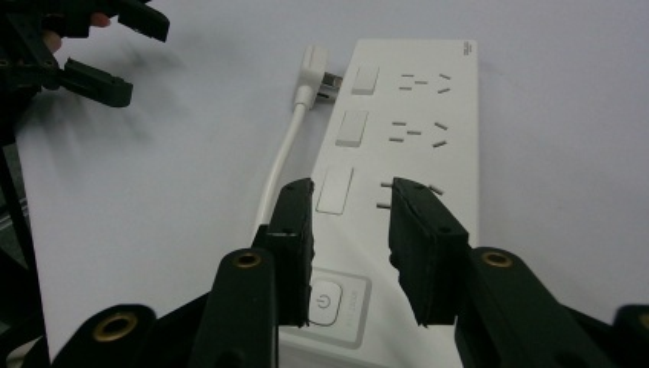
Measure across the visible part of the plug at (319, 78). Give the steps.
Actual span ≈ 3.9 cm
Endpoints: (313, 105), (327, 51)
Span in pixels = sqrt((327 - 313)^2 + (105 - 51)^2) = 56 px
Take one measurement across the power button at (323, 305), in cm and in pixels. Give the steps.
Actual span ≈ 1.7 cm
Endpoints: (320, 323), (328, 281)
Span in pixels = sqrt((328 - 320)^2 + (323 - 281)^2) = 43 px
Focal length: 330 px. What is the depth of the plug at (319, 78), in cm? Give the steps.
Distance from the camera = focal length * actual span / span in pixels = 330 * 3.9 / 56 = 23.0 cm
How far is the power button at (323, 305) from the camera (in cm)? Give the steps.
Distance from the camera = focal length * actual span / span in pixels = 330 * 1.7 / 43 = 13.0 cm
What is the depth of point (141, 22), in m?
0.29
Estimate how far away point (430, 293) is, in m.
0.07
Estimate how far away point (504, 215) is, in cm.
17.8
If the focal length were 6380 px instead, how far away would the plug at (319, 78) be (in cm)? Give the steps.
Distance from the camera = focal length * actual span / span in pixels = 6380 * 3.9 / 56 = 444.3 cm
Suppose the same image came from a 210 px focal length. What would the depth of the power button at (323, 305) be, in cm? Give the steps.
Distance from the camera = focal length * actual span / span in pixels = 210 * 1.7 / 43 = 8.3 cm
